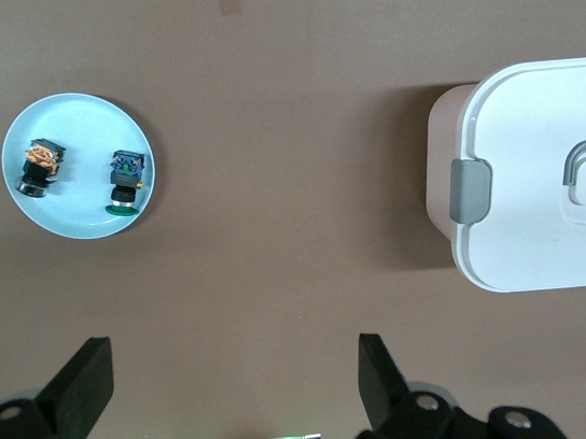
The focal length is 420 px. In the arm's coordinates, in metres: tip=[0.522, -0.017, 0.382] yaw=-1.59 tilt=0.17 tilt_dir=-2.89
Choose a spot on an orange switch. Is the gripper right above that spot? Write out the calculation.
Orange switch: pixel (40, 168)
Spot straight below the gripper: (241, 157)
Offset right in the picture ~ -0.243 m
Offset up in the picture ~ 0.001 m
Picture right, in the arm's axes = (cos(yaw), sin(yaw)) = (cos(-1.59), sin(-1.59)) = (-0.019, -1.000)
Picture up, in the arm's axes = (-sin(yaw), cos(yaw)) = (1.000, -0.019)
Move = offset right * picture right + offset up * picture up = -0.243 * (-0.019, -1.000) + 0.001 * (1.000, -0.019) = (0.006, 0.243) m
New position = tip + move = (0.522, -0.017) + (0.006, 0.243) = (0.528, 0.226) m
Length of the move = sqrt(0.006**2 + 0.243**2) = 0.243 m
Lined up (within 0.02 m)? 0.243 >= 0.02, so no
